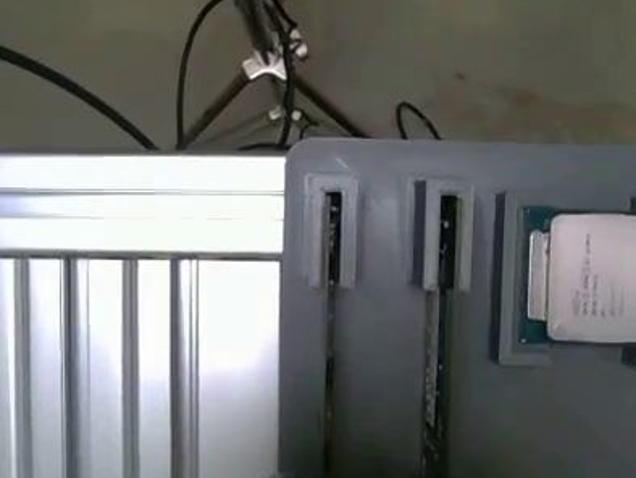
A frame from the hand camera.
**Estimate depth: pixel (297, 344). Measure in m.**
0.222 m

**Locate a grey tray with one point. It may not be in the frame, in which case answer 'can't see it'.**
(569, 473)

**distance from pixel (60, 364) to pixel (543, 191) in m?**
0.183 m

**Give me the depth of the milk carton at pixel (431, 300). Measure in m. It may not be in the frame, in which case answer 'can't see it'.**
can't see it

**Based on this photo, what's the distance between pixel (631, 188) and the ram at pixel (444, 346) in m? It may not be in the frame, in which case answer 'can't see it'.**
0.086 m

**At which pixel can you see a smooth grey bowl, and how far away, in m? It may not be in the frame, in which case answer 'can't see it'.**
can't see it

